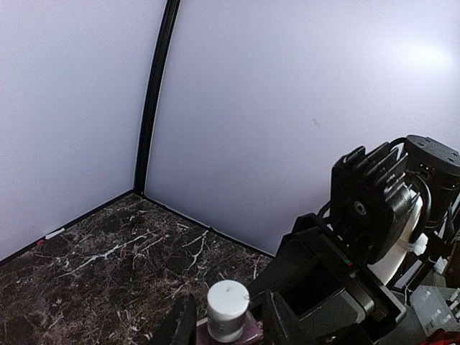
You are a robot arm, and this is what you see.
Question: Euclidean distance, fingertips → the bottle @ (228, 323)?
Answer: Roughly 1 centimetre.

